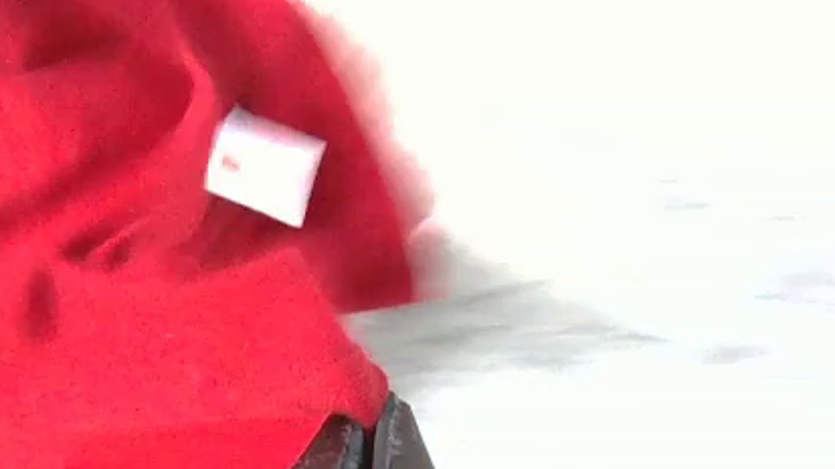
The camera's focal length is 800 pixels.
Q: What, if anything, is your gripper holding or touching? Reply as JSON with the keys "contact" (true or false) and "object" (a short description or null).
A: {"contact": true, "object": "red fabric"}
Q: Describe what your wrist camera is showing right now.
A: A crumpled piece of red fabric with a small white tag fills the left side of the view, with dark gripper tips against it at the bottom edge. The rest is a very bright, whitish surface with faint grey streaks and a soft grey shadow beside the cloth. The image is somewhat blurry and overexposed.
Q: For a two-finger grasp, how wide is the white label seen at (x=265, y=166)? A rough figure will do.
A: ~3 cm
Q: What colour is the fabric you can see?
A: The fabric is bright red.
